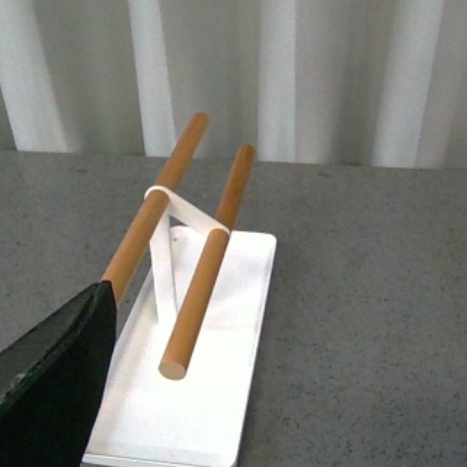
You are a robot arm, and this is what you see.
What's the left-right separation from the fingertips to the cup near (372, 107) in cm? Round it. The camera can't see the cup from here.
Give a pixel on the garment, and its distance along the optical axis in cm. This photo doesn't show any garment.
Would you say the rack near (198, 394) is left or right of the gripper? Left
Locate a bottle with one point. I can't see the bottle here.
